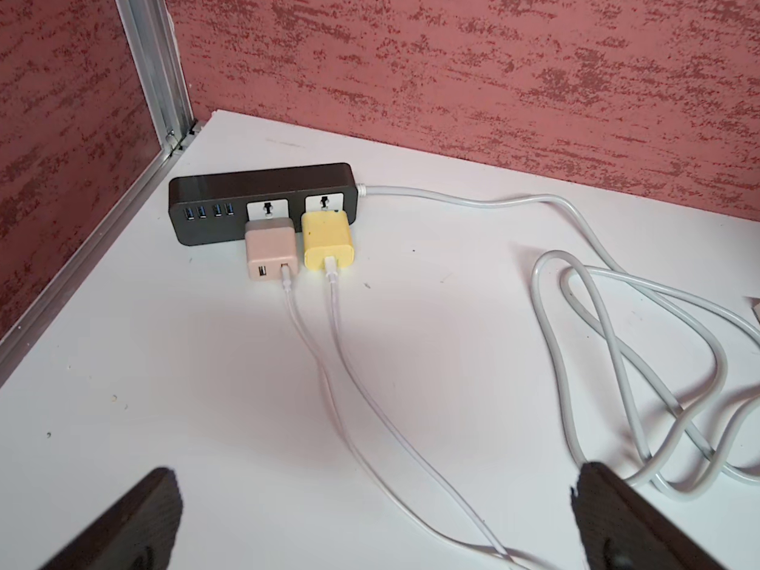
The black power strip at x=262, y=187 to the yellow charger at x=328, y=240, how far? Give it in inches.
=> The distance is about 2.8 in.
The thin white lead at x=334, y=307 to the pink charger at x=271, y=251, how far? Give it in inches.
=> The distance is about 2.7 in.
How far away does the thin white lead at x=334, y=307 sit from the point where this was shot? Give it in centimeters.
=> The camera is 33.8 cm from the thin white lead at x=334, y=307.
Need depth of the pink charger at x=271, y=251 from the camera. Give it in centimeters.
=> 33.9 cm from the camera.
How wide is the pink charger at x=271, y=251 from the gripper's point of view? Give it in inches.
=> Best guess: 1.6 in.
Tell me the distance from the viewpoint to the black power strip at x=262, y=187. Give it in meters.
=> 0.350 m, roughly.
